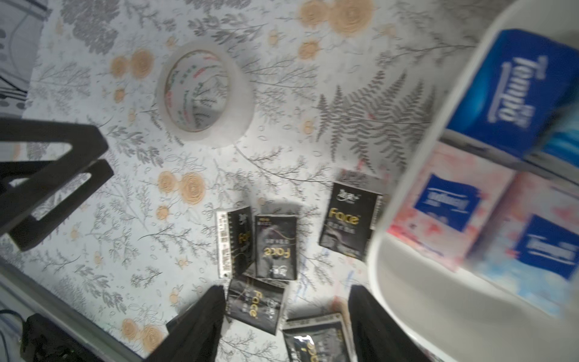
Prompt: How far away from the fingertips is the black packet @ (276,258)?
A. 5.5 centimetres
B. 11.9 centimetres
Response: B

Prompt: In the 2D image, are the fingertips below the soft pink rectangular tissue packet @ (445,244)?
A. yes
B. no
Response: A

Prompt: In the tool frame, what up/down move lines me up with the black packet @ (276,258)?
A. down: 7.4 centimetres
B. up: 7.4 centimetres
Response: A

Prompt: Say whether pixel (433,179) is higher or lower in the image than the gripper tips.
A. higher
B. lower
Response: A

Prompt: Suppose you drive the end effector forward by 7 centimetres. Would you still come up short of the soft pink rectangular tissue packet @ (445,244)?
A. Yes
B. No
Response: B

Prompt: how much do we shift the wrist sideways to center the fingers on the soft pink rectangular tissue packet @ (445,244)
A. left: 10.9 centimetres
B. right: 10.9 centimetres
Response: B

